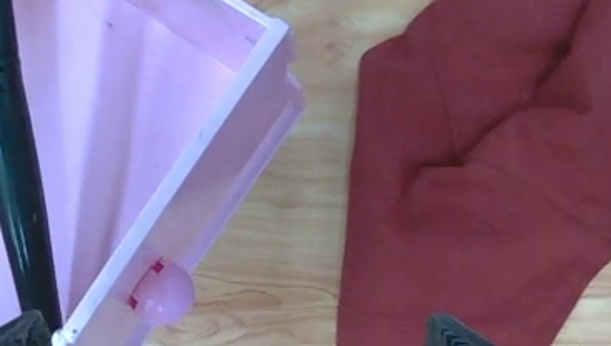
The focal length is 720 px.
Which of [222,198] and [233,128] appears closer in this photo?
[233,128]

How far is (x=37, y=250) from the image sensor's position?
0.191 metres

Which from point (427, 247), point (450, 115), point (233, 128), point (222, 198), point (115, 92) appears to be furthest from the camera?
point (450, 115)

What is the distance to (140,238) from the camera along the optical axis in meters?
0.178

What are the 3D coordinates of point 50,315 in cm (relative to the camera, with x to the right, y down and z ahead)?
(-7.1, 4.0, 19.4)

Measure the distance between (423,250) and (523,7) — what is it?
141 mm

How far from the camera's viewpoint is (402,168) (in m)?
0.381

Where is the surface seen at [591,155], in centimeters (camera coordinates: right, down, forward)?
(14.4, -0.8, 37.1)

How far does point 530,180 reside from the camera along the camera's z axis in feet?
1.219

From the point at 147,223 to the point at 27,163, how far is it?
0.040 meters

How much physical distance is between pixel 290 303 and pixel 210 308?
45 mm

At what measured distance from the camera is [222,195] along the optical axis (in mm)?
220

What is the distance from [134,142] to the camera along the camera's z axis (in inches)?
9.38

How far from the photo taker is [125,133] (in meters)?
0.239

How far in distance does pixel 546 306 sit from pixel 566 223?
0.044 meters

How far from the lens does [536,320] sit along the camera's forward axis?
37.5 centimetres

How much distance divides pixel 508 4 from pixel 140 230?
11.25 inches

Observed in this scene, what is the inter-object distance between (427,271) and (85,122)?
0.655ft

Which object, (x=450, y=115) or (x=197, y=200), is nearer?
(x=197, y=200)

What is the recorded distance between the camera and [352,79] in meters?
0.415

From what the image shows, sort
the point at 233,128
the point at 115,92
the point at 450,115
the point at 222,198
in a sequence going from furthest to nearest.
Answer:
the point at 450,115
the point at 115,92
the point at 222,198
the point at 233,128

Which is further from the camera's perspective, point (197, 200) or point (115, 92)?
point (115, 92)

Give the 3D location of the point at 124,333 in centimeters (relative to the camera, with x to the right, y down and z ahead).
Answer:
(-5.5, 4.9, 21.2)
